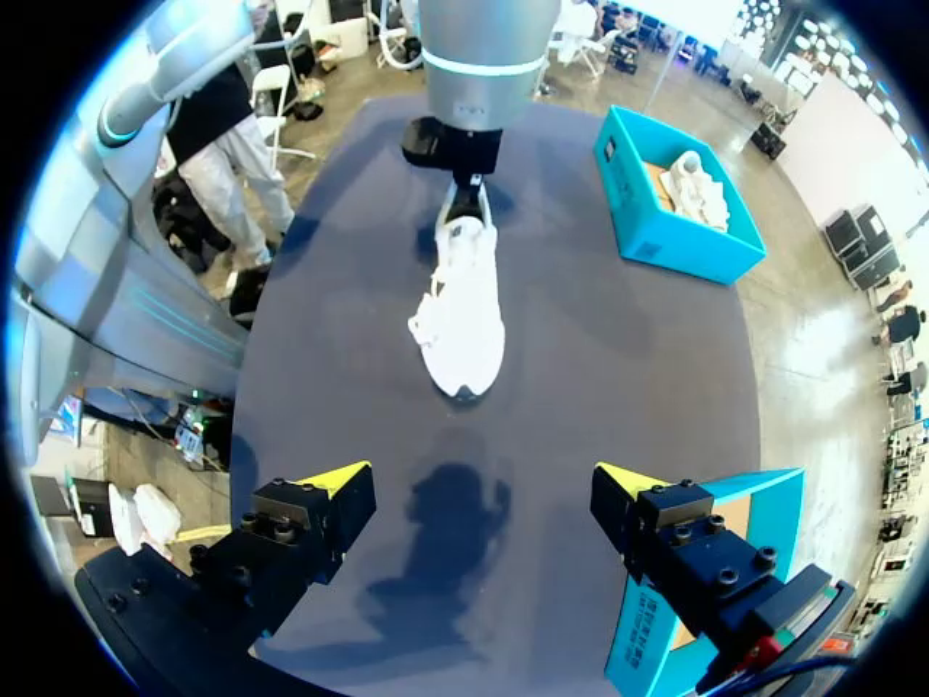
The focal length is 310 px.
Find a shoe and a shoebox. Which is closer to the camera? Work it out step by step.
Shoe: at (456, 325), depth ≈ 34.5 cm
Shoebox: at (656, 235), depth ≈ 42.4 cm
Comparison: 34.5 < 42.4
Closer to the camera: shoe
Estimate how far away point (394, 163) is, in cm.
54.0
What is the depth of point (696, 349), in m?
0.462
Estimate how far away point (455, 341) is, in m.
0.346
